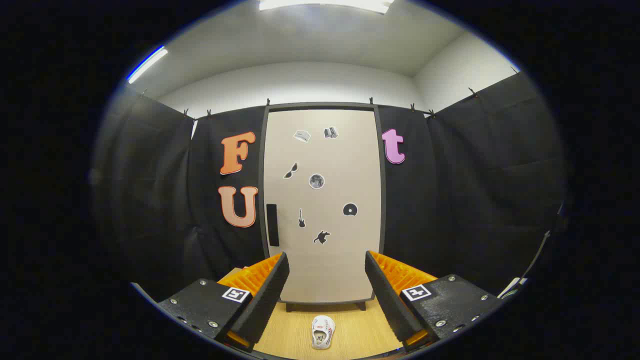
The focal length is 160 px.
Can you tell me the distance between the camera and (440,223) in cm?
86.2

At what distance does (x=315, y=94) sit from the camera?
3.900ft

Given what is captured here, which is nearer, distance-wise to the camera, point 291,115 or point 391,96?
point 291,115

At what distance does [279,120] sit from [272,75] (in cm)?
125.5

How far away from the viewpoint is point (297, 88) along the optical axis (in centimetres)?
118.8

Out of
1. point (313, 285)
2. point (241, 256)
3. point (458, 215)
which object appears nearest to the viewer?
point (313, 285)

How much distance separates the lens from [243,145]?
101.7 centimetres

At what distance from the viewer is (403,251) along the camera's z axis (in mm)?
1011

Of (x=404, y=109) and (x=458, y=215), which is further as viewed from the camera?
(x=404, y=109)

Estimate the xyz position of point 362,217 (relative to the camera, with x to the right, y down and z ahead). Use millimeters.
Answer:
(118, 109, 493)

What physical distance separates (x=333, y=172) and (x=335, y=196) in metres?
0.084

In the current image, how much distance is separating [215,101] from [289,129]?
1292 millimetres

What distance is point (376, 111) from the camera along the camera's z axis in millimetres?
491

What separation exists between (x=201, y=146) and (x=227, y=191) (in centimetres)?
51.0

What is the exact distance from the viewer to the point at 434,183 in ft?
3.072

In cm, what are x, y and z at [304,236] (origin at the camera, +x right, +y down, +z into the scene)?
(-6.3, 17.8, 48.9)

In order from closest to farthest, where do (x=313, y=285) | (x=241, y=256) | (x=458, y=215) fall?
(x=313, y=285) < (x=458, y=215) < (x=241, y=256)

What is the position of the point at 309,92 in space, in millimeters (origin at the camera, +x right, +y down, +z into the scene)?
(-130, -924, 1188)

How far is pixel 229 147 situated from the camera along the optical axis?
1.018 metres

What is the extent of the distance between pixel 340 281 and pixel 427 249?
79.8 centimetres

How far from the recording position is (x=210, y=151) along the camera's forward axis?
1.024 metres

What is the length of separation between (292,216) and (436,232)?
38.31 inches
